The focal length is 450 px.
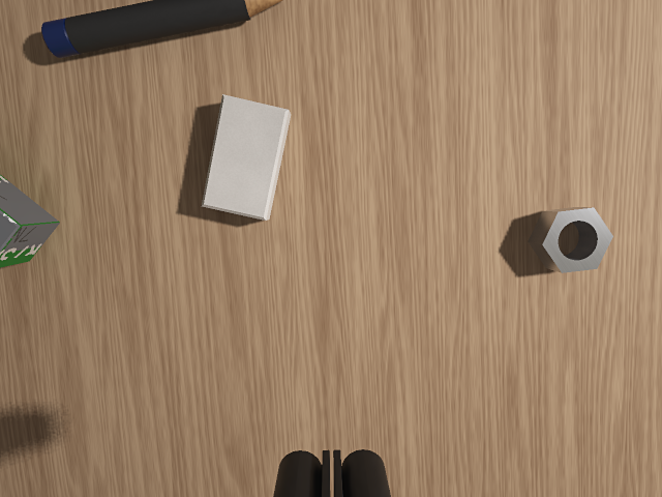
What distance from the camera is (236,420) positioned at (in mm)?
256

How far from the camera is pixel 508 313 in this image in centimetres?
25.1

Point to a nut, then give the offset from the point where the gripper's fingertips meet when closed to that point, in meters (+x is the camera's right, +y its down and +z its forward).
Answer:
(585, 245), offset (0.137, -0.063, 0.123)

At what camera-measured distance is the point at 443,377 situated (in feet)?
0.837

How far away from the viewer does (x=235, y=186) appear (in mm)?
225

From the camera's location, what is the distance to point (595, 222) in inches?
9.02

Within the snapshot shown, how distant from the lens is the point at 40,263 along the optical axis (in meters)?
0.245

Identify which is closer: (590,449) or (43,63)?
(43,63)

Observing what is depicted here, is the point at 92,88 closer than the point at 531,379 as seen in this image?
Yes

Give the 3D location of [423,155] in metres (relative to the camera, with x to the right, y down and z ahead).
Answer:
(0.050, -0.050, 0.241)

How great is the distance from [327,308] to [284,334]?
1.12 inches

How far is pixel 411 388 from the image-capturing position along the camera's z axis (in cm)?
25.6

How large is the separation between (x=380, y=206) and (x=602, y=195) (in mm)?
122

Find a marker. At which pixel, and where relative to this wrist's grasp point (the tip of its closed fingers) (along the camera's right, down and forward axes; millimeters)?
[144,23], offset (-91, -171, 100)

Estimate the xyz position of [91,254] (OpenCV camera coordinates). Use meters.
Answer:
(-0.131, 0.003, 0.245)

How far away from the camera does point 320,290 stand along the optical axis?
24.9cm

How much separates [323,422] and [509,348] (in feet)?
0.377

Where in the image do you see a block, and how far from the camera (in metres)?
(245, 157), 0.223 metres

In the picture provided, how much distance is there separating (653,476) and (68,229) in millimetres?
365
